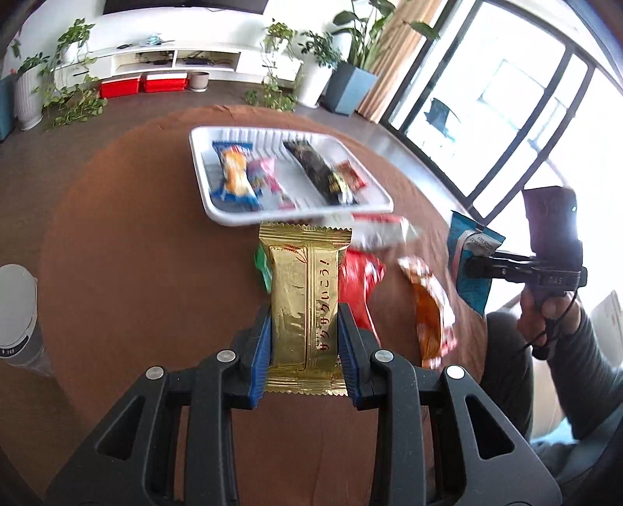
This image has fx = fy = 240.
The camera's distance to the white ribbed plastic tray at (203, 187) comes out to 24.7 centimetres.
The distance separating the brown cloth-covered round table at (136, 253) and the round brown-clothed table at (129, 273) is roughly 2.5 centimetres.
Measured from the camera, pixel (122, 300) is 17.8 centimetres away.
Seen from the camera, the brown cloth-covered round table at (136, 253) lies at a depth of 21.1 centimetres.
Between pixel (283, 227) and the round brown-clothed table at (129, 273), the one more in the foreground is pixel (283, 227).
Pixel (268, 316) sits 11.3 centimetres from the camera.
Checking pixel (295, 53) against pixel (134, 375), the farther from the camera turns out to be pixel (295, 53).
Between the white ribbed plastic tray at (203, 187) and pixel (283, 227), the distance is 16.0 centimetres.
